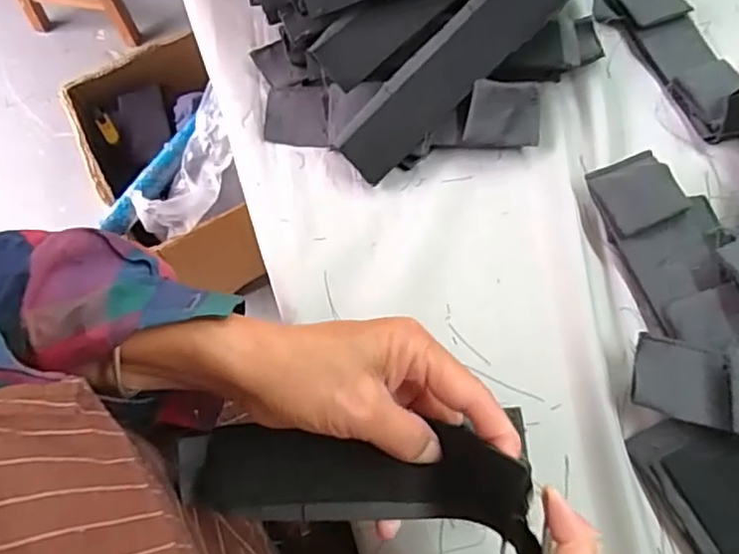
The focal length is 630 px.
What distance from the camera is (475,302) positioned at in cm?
41.9

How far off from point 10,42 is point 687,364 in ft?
5.841

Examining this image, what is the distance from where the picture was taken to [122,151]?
116.9cm

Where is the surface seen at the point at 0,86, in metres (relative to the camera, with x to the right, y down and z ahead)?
(-0.881, -0.457, 1.486)

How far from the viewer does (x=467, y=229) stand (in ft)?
1.432

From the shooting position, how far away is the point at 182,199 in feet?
3.092

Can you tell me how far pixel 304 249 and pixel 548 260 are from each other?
16.7cm

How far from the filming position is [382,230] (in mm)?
436

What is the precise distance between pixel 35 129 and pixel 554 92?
4.504 ft

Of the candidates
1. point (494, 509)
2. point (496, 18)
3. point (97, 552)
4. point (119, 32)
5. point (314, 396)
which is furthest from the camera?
point (119, 32)

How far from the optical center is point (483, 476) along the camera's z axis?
30.4 centimetres

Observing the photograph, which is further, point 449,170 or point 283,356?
point 449,170

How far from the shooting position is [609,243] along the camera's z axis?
1.382 ft

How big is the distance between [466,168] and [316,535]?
0.305 m

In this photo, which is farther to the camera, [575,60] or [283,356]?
[575,60]

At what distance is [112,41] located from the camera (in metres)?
1.558

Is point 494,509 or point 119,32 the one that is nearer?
point 494,509

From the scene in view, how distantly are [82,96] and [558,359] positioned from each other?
1.079 m

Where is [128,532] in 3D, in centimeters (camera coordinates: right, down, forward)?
(-8.0, 8.4, 21.4)

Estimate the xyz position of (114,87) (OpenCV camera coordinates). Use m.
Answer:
(-0.475, -0.355, 1.162)

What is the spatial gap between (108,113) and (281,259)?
2.984 ft

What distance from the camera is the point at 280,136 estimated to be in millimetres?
472

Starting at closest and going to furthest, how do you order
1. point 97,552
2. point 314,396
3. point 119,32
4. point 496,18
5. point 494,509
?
point 97,552 → point 314,396 → point 494,509 → point 496,18 → point 119,32
